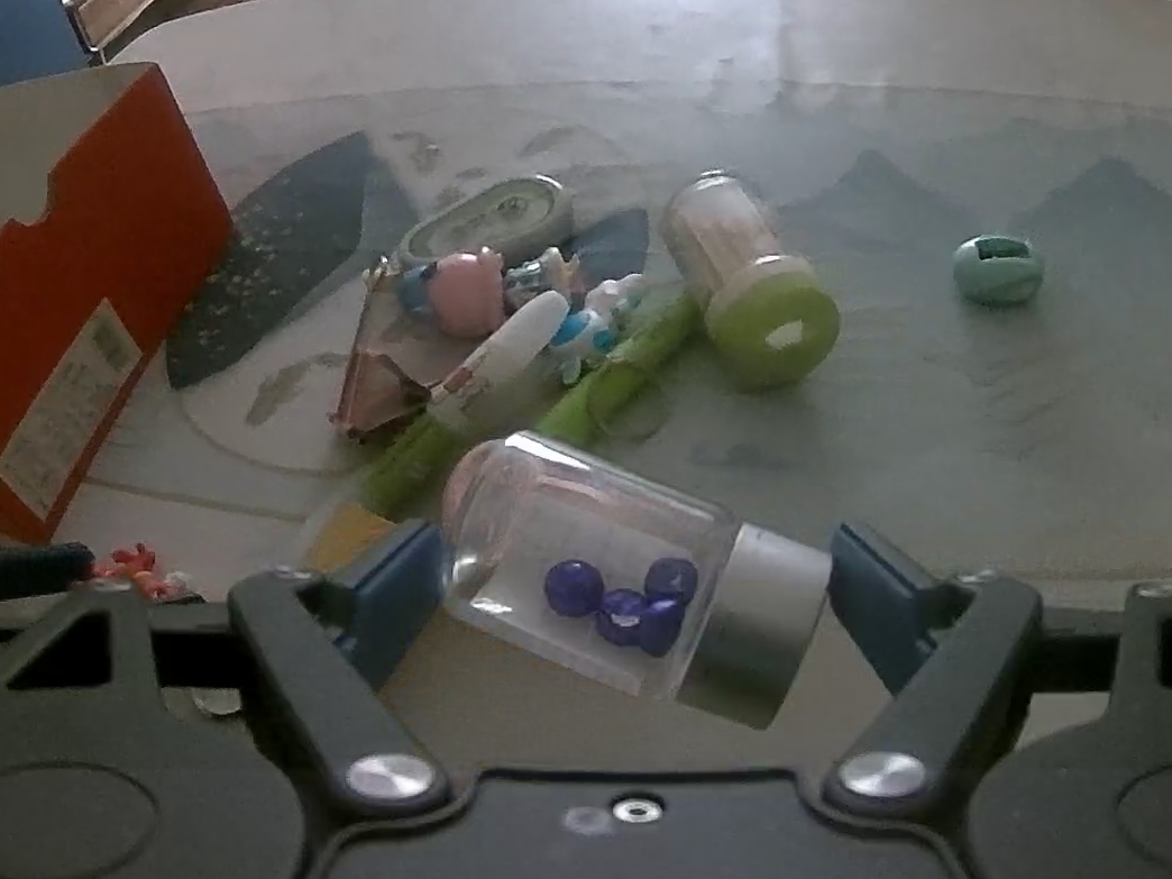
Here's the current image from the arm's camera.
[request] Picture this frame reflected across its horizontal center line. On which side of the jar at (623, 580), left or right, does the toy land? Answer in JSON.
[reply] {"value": "right"}
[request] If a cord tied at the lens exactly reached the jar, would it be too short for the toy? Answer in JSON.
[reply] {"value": "yes"}
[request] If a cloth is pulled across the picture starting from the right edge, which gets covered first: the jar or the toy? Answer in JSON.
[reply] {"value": "the toy"}
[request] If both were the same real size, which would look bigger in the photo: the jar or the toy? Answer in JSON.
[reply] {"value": "the jar"}
